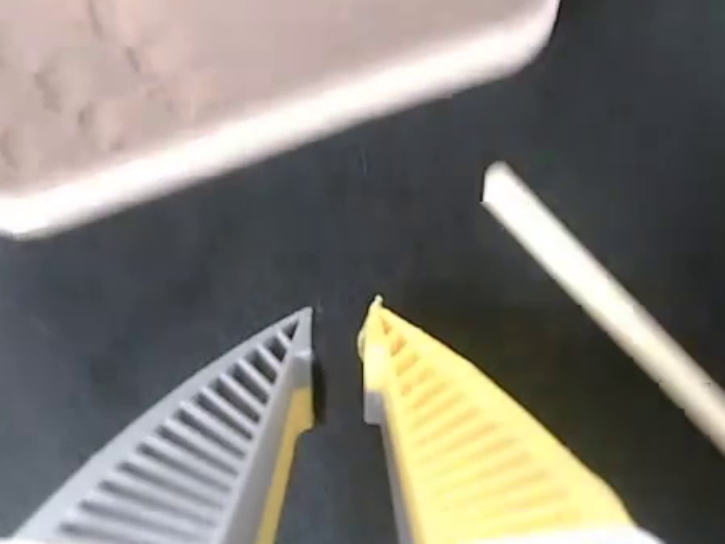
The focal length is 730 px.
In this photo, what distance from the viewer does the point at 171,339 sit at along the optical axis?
162 millimetres

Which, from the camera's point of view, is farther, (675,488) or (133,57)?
(675,488)

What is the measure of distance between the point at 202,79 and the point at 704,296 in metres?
0.12

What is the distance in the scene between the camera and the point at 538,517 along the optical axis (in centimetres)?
8.5

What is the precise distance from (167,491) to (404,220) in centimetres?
8.9

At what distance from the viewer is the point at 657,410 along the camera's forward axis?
0.16 meters

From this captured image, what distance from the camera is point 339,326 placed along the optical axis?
0.16 meters

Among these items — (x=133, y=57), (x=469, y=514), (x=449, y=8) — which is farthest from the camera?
(x=449, y=8)

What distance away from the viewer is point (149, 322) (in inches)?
6.41

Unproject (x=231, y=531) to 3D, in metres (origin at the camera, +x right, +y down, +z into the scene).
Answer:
(-0.015, 0.030, 0.086)

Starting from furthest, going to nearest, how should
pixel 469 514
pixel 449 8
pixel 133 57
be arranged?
pixel 449 8 > pixel 133 57 > pixel 469 514

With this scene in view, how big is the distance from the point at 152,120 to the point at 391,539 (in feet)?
0.32

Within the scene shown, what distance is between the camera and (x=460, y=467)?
0.09 m

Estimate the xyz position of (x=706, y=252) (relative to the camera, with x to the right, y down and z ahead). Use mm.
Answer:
(76, -4, 163)

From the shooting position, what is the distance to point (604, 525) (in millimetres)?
84

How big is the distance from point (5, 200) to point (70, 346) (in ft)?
0.11

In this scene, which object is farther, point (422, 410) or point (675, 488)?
point (675, 488)

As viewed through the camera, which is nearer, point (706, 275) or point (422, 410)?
point (422, 410)

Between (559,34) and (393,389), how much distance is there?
101 millimetres

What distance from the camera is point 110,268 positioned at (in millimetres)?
164

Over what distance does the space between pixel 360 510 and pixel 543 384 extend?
1.85 inches

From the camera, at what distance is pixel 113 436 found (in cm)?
16.1

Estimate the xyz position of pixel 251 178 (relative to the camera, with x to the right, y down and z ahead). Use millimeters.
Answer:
(-25, -21, 165)
